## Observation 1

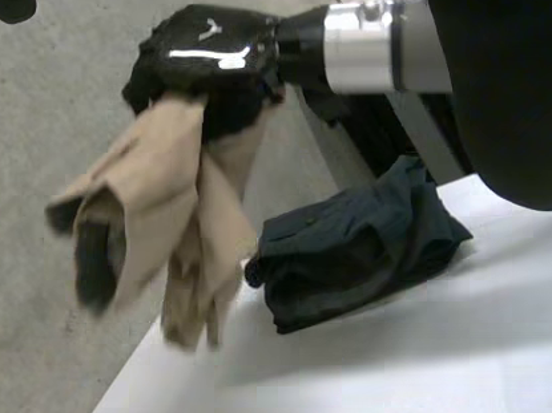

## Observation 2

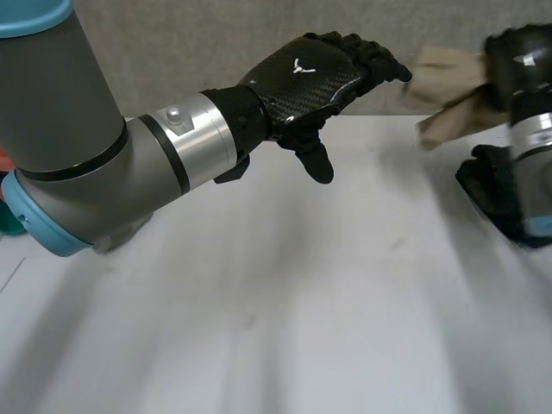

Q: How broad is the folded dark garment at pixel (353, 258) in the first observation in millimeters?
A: ~219 millimetres.
